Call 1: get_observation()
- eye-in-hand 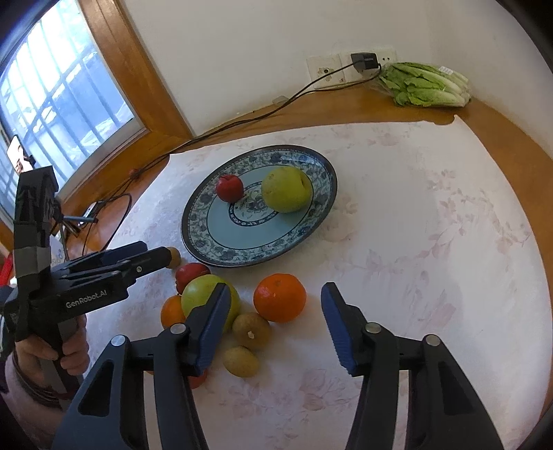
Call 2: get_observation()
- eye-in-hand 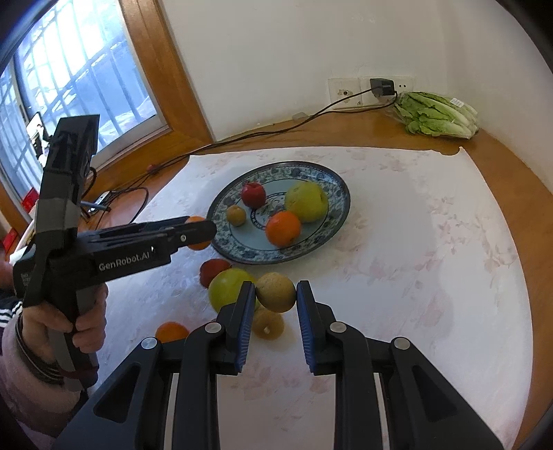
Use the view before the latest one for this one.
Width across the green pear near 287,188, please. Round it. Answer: approx. 5 cm
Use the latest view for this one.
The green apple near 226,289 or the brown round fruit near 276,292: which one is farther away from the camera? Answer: the green apple
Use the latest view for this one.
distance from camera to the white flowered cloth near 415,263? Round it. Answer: approx. 17 cm
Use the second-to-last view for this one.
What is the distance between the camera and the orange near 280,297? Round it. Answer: approx. 13 cm
